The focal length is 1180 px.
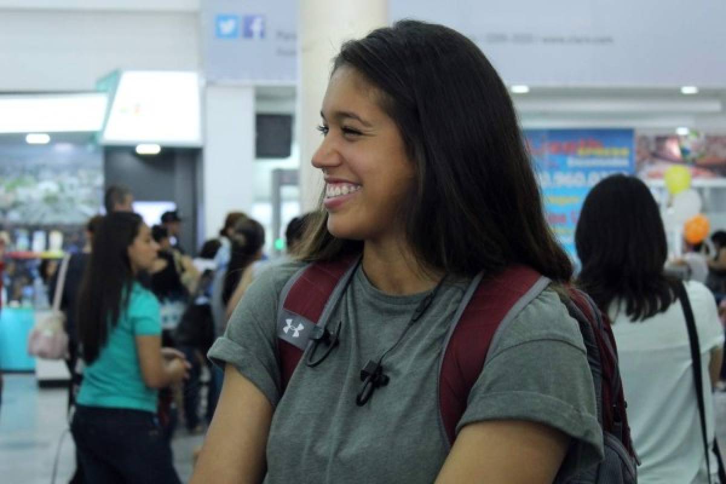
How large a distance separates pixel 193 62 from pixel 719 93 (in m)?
5.62

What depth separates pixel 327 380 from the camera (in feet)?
5.16

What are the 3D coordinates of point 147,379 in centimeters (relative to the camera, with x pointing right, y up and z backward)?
(-78, -50, -428)

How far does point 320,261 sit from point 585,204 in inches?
67.4

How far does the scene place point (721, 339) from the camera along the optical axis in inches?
129

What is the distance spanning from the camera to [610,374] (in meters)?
1.67

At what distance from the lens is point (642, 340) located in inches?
125

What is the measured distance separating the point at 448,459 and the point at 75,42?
37.2ft

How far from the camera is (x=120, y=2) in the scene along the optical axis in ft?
39.9

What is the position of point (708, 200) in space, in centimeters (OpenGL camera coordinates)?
(442, 53, -1505)

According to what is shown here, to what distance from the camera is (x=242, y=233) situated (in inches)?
256

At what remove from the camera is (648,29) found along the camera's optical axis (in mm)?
11469

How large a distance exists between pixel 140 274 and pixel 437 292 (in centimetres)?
361

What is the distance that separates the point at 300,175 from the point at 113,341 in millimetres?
1383

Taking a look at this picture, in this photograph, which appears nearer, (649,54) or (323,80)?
(323,80)

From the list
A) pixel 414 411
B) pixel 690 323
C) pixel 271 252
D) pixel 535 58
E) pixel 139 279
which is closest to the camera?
pixel 414 411

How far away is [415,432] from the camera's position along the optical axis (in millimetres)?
1483

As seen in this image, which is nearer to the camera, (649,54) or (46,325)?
(46,325)

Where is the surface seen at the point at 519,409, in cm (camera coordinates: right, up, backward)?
(19, -21, -146)

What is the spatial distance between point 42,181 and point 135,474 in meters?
9.41

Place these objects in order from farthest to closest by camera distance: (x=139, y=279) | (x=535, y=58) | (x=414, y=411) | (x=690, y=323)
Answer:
(x=535, y=58) > (x=139, y=279) > (x=690, y=323) > (x=414, y=411)

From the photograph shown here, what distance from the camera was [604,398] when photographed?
165cm

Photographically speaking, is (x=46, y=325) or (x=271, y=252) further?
(x=271, y=252)
